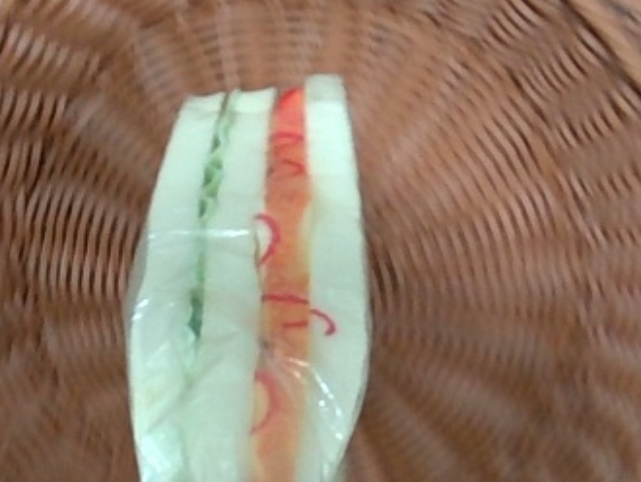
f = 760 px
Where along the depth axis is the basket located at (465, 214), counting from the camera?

Approximately 28.6 cm.

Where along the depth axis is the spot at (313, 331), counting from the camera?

Approximately 15.6 cm.

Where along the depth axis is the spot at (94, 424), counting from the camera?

Approximately 30.7 cm.

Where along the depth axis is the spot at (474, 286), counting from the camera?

Approximately 29.2 cm.

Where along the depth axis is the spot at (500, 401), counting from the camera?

Approximately 29.9 cm.

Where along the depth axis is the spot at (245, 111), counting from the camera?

Approximately 19.5 cm.

